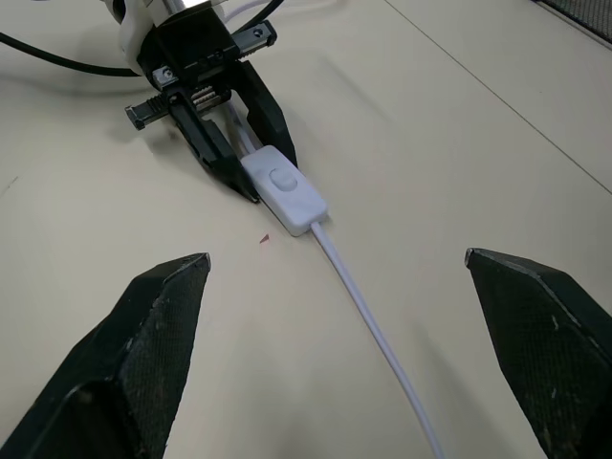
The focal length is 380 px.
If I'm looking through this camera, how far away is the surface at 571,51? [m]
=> Roughly 0.365 m from the viewpoint.
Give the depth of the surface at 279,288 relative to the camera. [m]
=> Around 0.199 m.
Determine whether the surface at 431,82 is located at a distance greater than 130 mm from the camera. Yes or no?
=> Yes
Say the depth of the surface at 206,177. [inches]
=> The surface at 206,177 sits about 9.2 in away.
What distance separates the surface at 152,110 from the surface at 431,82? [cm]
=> 22.6 cm
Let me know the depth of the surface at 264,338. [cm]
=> About 18.3 cm.
